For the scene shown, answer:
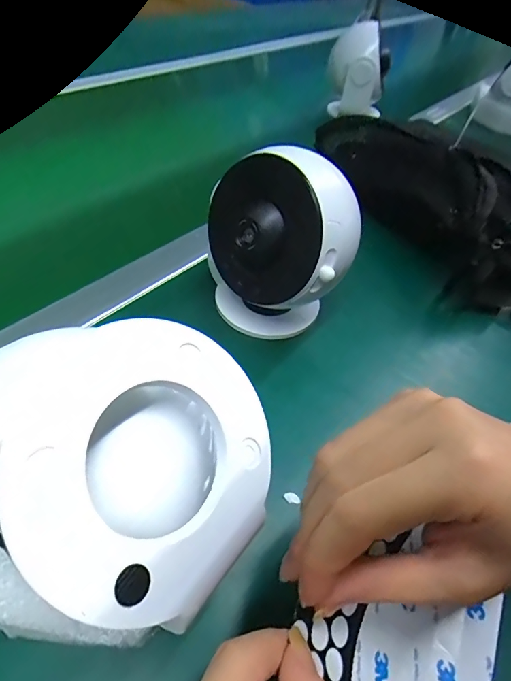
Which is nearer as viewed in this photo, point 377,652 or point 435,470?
point 435,470

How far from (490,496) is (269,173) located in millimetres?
215

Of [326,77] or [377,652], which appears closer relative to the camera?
[377,652]

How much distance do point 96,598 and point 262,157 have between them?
243 millimetres

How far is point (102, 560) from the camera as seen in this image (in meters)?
0.108

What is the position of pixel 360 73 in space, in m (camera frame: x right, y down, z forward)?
(0.153, -0.387, 0.601)

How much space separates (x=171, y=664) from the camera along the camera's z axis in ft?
0.728

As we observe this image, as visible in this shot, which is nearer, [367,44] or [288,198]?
[288,198]

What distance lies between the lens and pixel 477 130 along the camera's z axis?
2.282 ft

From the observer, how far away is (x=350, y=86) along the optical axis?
611mm

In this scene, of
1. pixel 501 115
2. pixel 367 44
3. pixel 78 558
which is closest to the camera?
pixel 78 558

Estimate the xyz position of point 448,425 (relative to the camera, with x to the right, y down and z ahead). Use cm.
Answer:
(6.1, 2.7, 13.0)

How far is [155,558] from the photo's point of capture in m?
0.118

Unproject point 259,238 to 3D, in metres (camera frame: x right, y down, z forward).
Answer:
(0.003, -0.066, 0.266)

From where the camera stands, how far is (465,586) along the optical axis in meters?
0.131

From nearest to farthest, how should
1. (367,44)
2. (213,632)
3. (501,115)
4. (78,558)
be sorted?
(78,558) → (213,632) → (367,44) → (501,115)

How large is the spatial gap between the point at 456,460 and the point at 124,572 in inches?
3.84

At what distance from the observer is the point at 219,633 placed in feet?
0.776

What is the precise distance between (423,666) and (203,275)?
0.270m

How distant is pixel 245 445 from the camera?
0.475 ft

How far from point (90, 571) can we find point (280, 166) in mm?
229

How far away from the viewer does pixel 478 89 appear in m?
0.686
